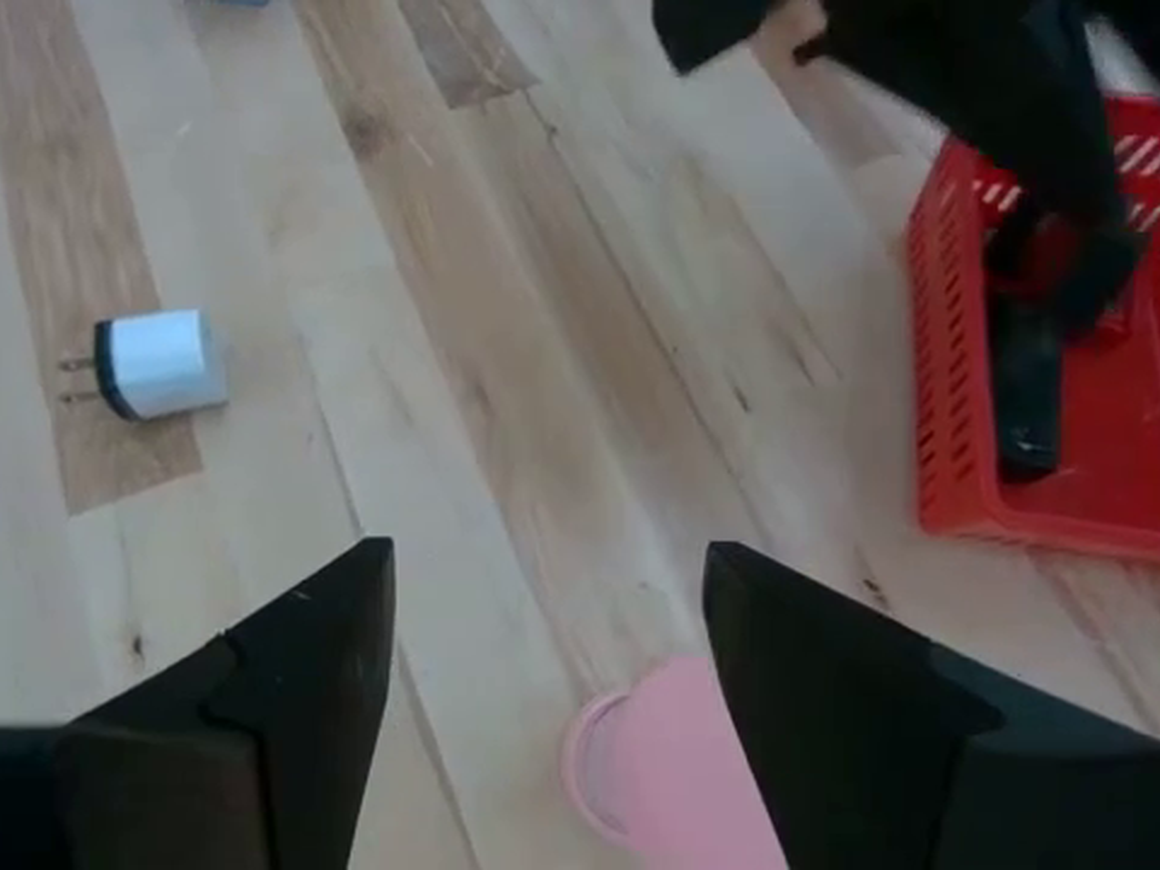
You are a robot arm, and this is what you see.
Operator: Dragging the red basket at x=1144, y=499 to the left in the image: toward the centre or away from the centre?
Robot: Toward the centre.
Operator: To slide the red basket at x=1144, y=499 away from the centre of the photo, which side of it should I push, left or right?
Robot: Left.
